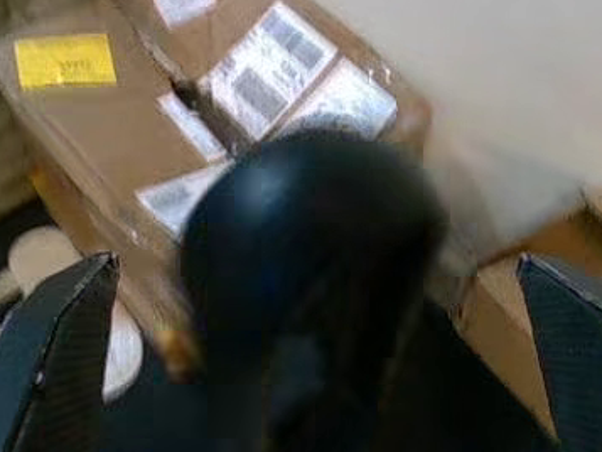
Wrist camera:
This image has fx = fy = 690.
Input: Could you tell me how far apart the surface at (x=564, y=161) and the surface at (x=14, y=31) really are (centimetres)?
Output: 58.5 centimetres
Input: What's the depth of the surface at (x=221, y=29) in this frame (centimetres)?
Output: 74.5 centimetres
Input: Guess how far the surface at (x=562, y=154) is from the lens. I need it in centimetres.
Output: 59.4 centimetres
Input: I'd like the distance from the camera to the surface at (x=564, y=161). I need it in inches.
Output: 23.6 inches
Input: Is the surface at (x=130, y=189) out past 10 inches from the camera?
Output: yes
